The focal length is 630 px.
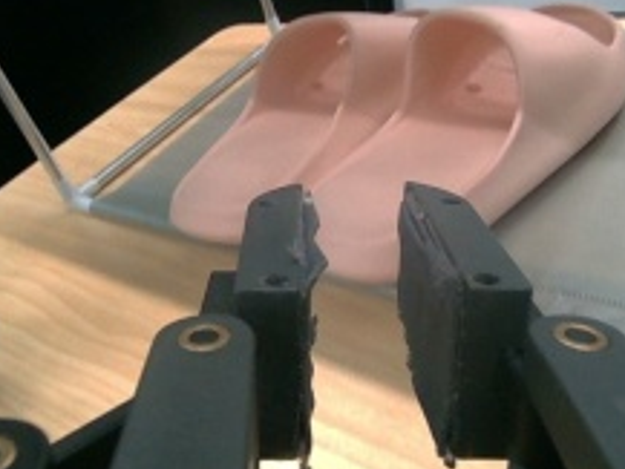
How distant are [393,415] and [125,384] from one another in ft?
0.451

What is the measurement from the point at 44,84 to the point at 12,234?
871mm

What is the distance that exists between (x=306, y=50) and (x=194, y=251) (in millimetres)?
151

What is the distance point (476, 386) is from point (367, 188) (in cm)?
23.7

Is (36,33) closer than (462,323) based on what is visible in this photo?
No

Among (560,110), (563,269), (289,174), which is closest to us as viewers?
(563,269)

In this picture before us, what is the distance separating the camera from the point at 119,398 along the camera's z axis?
0.306 m

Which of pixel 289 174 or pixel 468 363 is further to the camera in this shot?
pixel 289 174

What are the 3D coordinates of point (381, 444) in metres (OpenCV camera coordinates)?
(0.027, 0.082, 0.249)

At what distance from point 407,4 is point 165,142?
5.224ft

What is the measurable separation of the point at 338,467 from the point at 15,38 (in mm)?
1173

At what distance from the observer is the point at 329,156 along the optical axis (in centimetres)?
36.3

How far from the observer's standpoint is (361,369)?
27.9 cm

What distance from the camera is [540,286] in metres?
0.282

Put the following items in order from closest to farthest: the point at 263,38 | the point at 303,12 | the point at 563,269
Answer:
the point at 563,269, the point at 263,38, the point at 303,12

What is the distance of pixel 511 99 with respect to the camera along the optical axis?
0.354 metres

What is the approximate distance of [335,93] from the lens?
16.07 inches

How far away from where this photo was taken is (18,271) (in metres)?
0.419

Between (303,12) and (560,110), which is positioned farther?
(303,12)

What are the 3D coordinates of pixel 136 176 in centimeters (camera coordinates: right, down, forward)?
(-13.3, -4.4, 46.8)

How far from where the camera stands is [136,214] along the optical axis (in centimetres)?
42.3

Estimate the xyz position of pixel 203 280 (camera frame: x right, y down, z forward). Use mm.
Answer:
(-62, 26, 355)

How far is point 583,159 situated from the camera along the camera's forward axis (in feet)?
1.105
